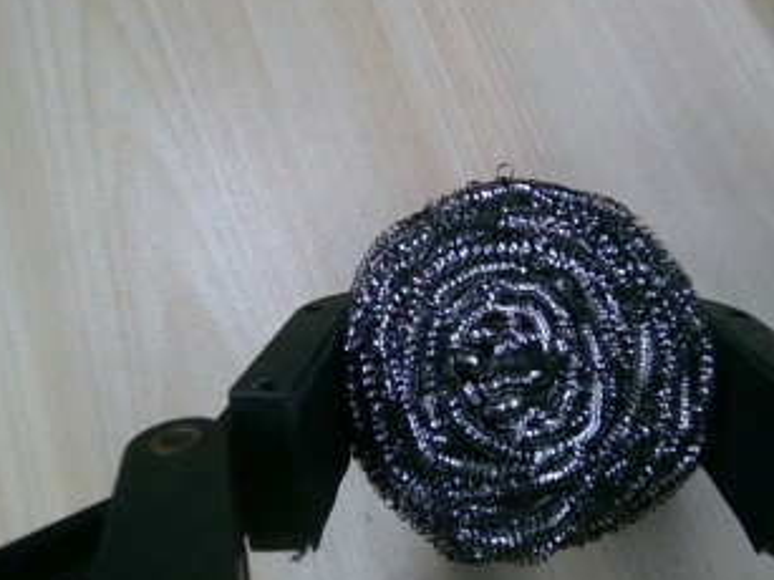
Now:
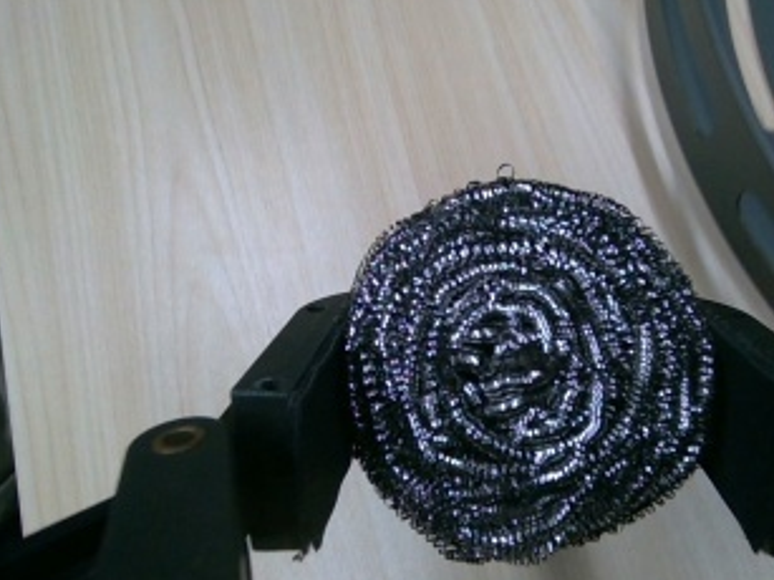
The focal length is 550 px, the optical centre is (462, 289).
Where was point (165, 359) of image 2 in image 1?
[90, 238]
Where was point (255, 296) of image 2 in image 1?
[207, 143]
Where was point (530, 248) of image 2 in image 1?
moved
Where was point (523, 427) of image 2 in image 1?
moved
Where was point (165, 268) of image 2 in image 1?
[80, 120]
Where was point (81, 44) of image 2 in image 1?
out of view
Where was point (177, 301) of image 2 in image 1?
[101, 161]
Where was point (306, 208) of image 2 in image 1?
[266, 24]
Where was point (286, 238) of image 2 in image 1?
[242, 65]
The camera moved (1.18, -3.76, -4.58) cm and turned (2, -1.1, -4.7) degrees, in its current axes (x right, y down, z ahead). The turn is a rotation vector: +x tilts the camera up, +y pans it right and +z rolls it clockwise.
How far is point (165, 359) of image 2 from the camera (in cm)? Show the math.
Match in image 1: (90, 238)
Lens distortion: small
With the camera's turn undone = (90, 238) rotated by (-2, 1.1, 4.7) degrees = (111, 228)
Shift in y = 228 - 359 = -131 px
Pixels from centre = 228 - 289 = -61 px
Depth = (focal length * move down - pixels from centre * move ahead) / shift = (550 * (-3.76) - (-61) * (-4.58)) / (-131) = (-2068 - 279.38) / (-131) = -2347.38 / (-131) = 17.9 cm
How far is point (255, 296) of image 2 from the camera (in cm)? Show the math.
Match in image 1: (207, 143)
Lens distortion: small
With the camera's turn undone = (207, 143) rotated by (-2, 1.1, 4.7) degrees = (234, 145)
Shift in y = 145 - 296 = -151 px
Pixels from centre = 145 - 289 = -144 px
Depth = (focal length * move down - pixels from centre * move ahead) / shift = (550 * (-3.76) - (-144) * (-4.58)) / (-151) = (-2068 - 659.52) / (-151) = -2727.52 / (-151) = 18.1 cm
